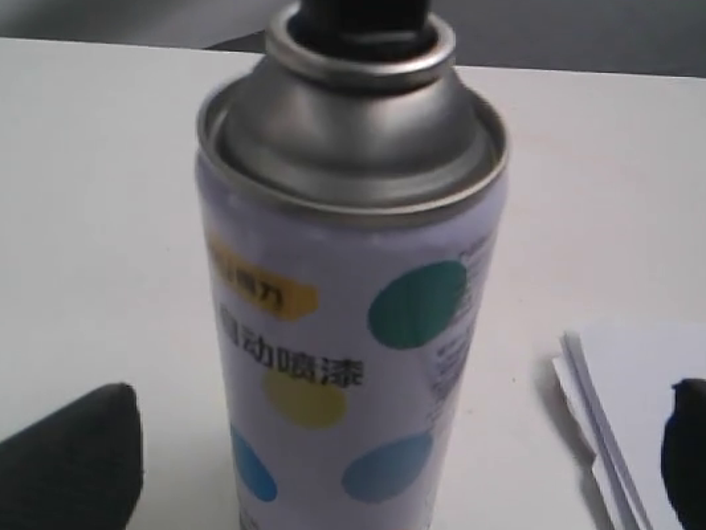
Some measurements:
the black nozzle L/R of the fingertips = left
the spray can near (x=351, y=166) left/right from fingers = left by 0.9 cm
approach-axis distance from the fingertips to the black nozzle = 1.0 cm
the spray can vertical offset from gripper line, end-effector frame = up by 5.2 cm
